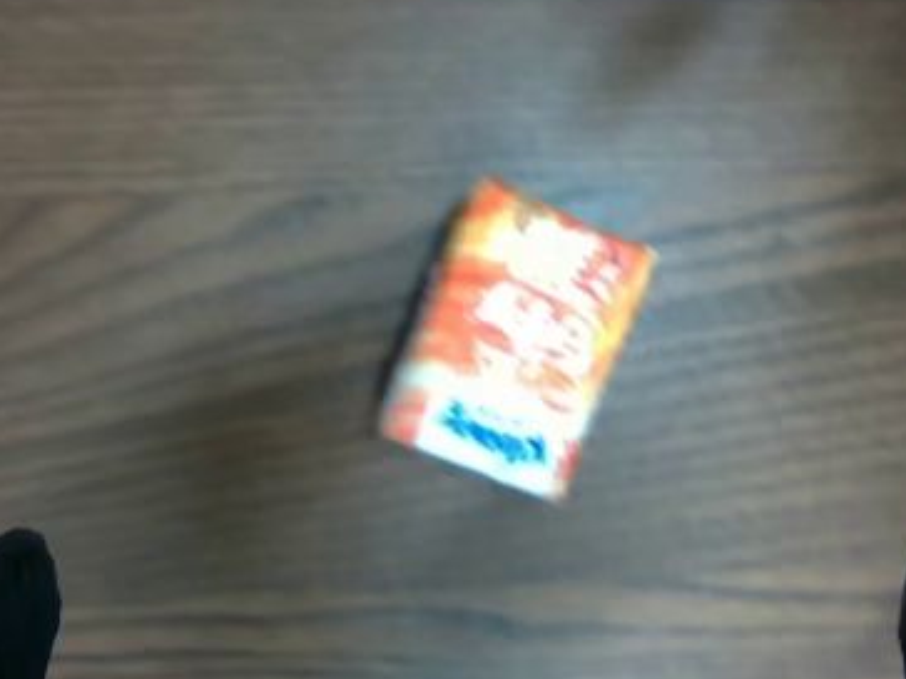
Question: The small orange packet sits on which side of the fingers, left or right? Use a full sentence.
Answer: Relative to the end effector, the small orange packet falls on the right.

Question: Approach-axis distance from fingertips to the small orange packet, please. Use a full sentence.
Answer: The gripper's remaining advance to be level with the small orange packet is 12.4 cm.

